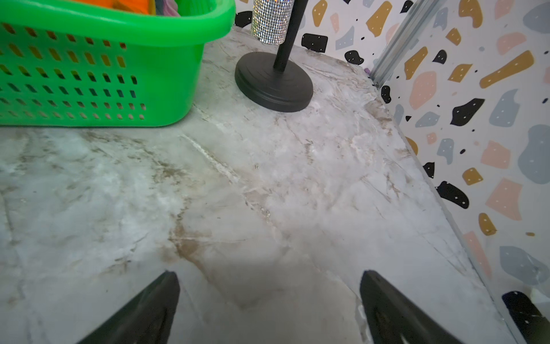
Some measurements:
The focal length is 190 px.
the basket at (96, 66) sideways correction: left by 4 in
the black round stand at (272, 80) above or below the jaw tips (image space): above
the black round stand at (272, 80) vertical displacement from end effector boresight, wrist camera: up by 3 in
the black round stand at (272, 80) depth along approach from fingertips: 8 in
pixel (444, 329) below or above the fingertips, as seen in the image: below
